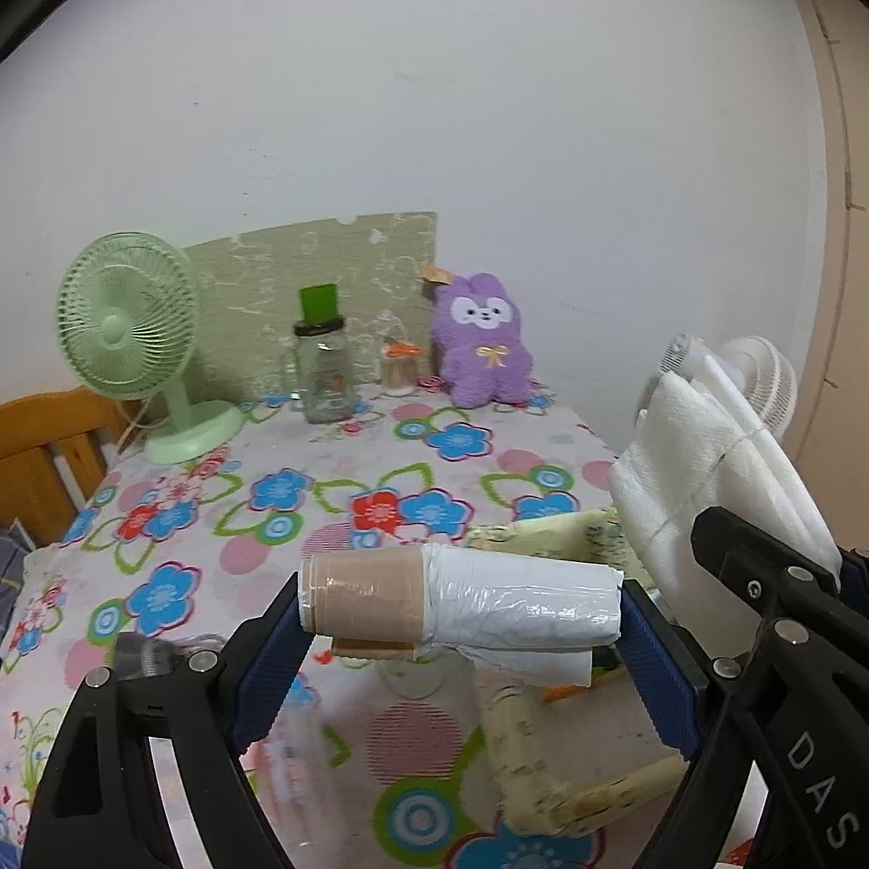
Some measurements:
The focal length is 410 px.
After exchanging the two side halves of this picture, would the left half contain the green fan?
[A] yes
[B] no
=> B
If the green fan and the purple plush swapped places, would the green fan end up closer to the camera than it is now?
[A] no
[B] yes
=> A
Is it accurate to tell a viewer of this photo that the purple plush sits on the left side of the green fan?
[A] yes
[B] no
=> B
